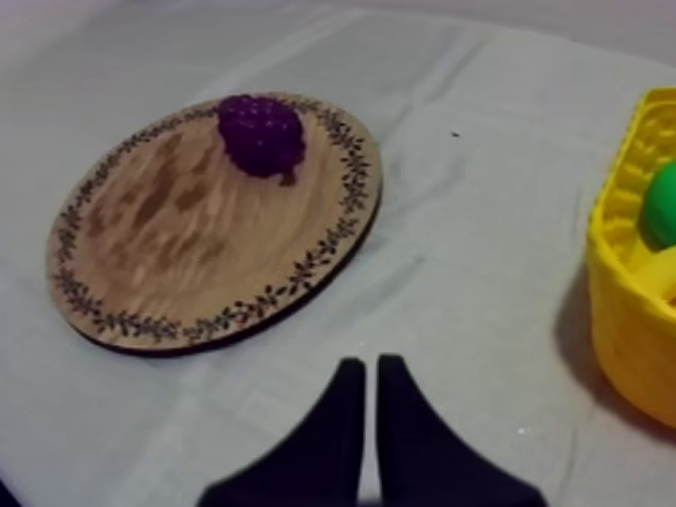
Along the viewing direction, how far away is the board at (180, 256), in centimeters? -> 39.5
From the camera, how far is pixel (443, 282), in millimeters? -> 342
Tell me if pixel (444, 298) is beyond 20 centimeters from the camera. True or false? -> true
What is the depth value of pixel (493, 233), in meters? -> 0.363
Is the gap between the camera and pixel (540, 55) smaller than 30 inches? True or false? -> true
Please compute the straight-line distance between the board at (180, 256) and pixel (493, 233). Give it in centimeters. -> 23.6
